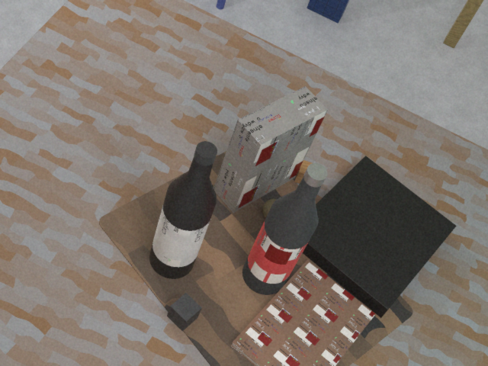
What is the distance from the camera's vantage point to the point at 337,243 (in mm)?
1394

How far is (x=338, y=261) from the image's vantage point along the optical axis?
1.373 m

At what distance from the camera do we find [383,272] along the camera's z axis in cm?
138.1

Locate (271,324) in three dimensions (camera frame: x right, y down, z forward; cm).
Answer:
(4.4, 23.0, 129.6)

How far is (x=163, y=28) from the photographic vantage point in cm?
165.5

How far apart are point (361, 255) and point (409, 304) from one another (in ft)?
0.402

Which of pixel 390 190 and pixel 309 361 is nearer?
pixel 309 361

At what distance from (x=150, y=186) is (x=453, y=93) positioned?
173.1 centimetres

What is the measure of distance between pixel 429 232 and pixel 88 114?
663mm

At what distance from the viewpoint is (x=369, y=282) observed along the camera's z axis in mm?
1362

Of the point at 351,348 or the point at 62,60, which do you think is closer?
the point at 351,348

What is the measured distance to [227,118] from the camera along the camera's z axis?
155.2 centimetres

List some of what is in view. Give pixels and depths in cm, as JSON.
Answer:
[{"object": "bottle", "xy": [184, 216], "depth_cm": 116.9}]

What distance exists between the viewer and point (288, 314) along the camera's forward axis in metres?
1.314

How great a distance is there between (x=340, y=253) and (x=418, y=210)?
0.652 feet

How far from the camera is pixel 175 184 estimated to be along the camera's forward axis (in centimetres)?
116.9

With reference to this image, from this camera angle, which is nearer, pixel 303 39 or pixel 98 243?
pixel 98 243

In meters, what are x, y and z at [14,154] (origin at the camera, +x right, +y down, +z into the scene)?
(-0.399, -0.050, 1.389)
